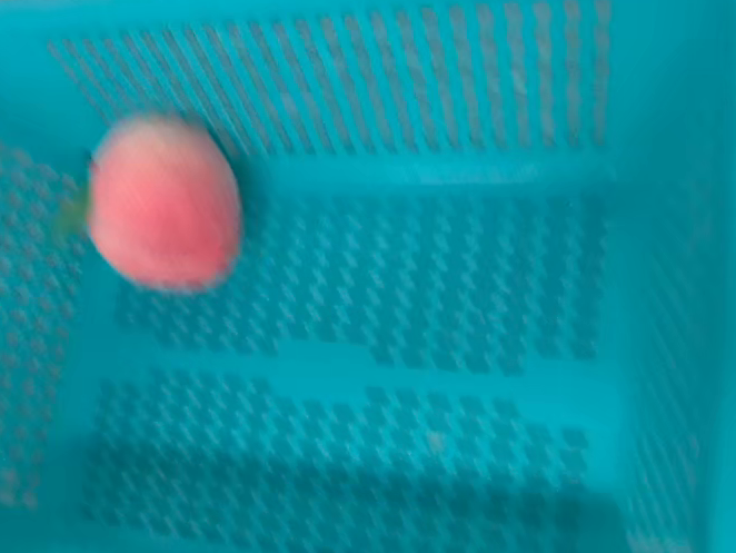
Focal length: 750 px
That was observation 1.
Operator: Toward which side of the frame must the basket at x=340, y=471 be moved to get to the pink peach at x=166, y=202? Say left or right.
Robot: left
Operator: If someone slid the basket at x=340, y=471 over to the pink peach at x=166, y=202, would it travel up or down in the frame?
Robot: up
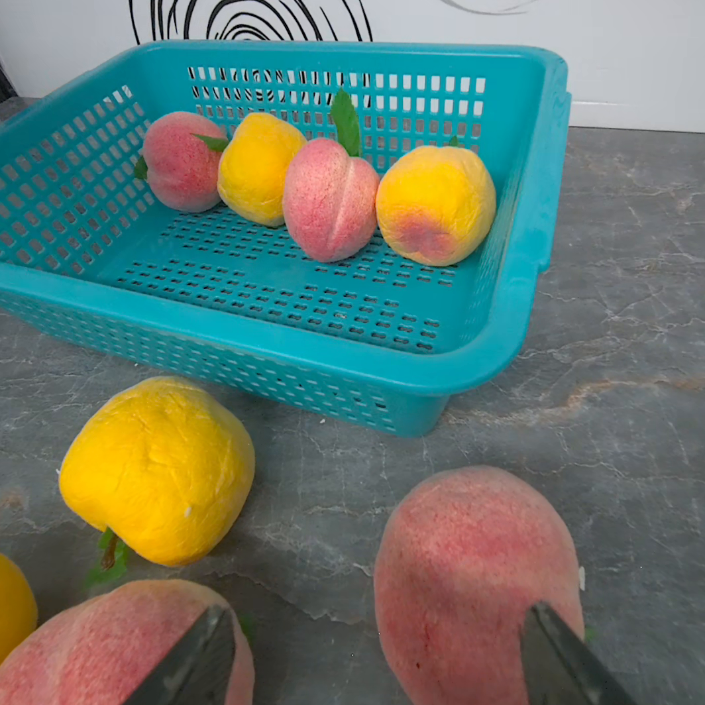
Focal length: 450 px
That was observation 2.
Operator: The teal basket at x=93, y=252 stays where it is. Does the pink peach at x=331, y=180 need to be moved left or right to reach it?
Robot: left
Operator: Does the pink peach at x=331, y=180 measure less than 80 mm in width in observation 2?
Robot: Yes
